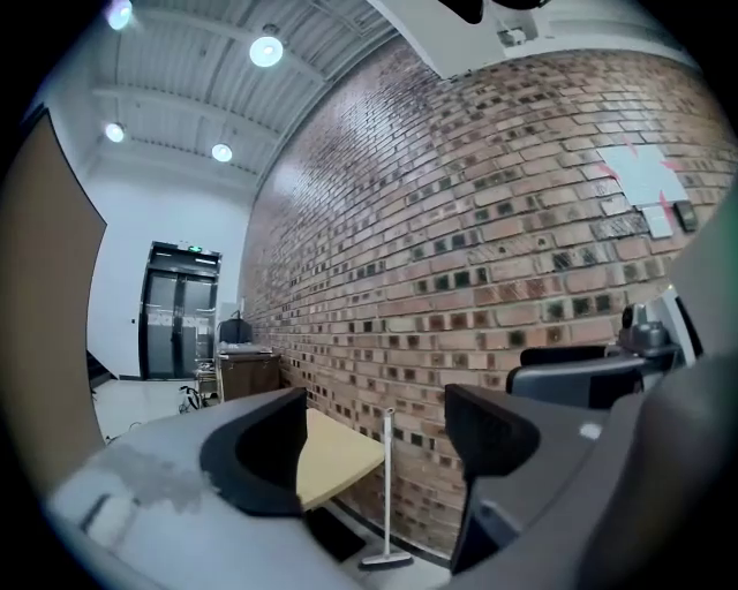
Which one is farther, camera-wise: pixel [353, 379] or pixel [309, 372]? pixel [309, 372]
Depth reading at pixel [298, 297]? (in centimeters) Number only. 119
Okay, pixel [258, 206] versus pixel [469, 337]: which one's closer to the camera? pixel [469, 337]
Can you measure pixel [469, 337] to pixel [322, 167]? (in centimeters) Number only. 159
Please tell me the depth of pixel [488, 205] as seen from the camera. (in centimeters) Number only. 43
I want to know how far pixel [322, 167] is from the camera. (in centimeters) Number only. 121
